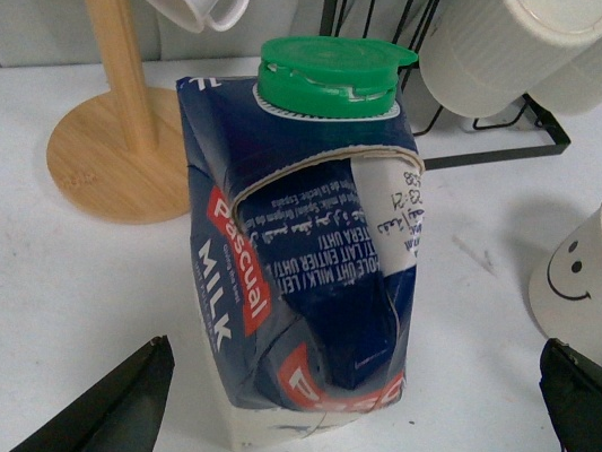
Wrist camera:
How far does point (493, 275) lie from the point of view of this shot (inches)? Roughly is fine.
12 in

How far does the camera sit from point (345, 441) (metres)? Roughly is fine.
0.24 m

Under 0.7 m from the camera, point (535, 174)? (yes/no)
yes

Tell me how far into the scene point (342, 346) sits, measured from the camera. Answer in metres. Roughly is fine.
0.08 m

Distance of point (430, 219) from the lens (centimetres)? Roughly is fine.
34 cm

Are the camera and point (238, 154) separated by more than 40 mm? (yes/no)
yes

